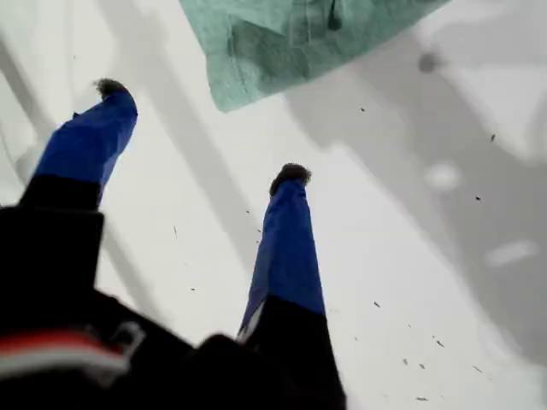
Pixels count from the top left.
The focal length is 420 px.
[request] Give me the range from the camera to the spot at (333, 145).
A. 3.4 inches
B. 5.3 inches
C. 2.1 inches
D. 8.5 inches
[reply] D
[request] So how far away from us is the spot at (295, 154) in this picture?
A. 9.1 inches
B. 20.5 inches
C. 13.6 inches
D. 6.0 inches
[reply] A
[request] Estimate the camera's range to the spot at (432, 175).
A. 4.9 inches
B. 7.6 inches
C. 11.8 inches
[reply] B
[request] Can you see whether the spot at (220, 212) or the spot at (44, 67) is farther from the camera?
A. the spot at (44, 67)
B. the spot at (220, 212)
[reply] A
[request] How far does the spot at (333, 145) sit from the spot at (432, 175)?
A. 0.9 inches
B. 2.0 inches
[reply] B
[request] depth of the spot at (350, 109)
A. 8.0 inches
B. 13.7 inches
[reply] A
